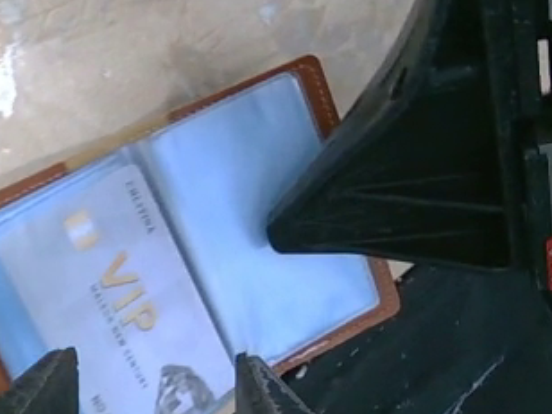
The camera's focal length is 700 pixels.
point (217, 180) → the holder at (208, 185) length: 0.4 centimetres.
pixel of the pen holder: Pen holder not visible.
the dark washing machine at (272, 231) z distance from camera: Dark washing machine not found.
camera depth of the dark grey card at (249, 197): No dark grey card in this image.
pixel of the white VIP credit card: (119, 298)
